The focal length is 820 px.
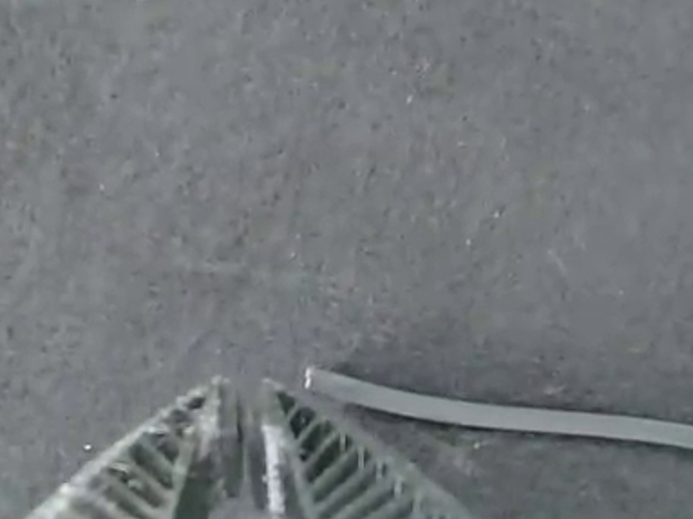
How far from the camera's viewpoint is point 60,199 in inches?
6.19

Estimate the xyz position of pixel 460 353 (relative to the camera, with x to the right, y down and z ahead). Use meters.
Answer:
(0.022, 0.018, 0.161)

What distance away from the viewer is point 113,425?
15.7 centimetres

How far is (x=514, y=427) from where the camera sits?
0.526 ft

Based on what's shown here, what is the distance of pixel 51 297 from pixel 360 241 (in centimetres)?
6.1

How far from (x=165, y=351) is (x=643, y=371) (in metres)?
0.093

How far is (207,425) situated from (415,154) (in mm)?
71

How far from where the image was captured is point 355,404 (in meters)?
0.159

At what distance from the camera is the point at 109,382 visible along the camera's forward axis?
157 mm

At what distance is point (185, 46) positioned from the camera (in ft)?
0.522

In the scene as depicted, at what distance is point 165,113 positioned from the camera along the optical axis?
0.159 m

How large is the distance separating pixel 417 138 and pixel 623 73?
0.042m

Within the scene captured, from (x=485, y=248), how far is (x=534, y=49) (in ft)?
0.129

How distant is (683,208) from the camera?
164mm

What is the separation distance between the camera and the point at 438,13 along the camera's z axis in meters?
0.162

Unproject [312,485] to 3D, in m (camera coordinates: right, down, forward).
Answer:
(-0.004, 0.029, 0.105)

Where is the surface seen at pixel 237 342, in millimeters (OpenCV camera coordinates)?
(-21, 16, 158)

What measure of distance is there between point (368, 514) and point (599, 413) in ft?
0.259
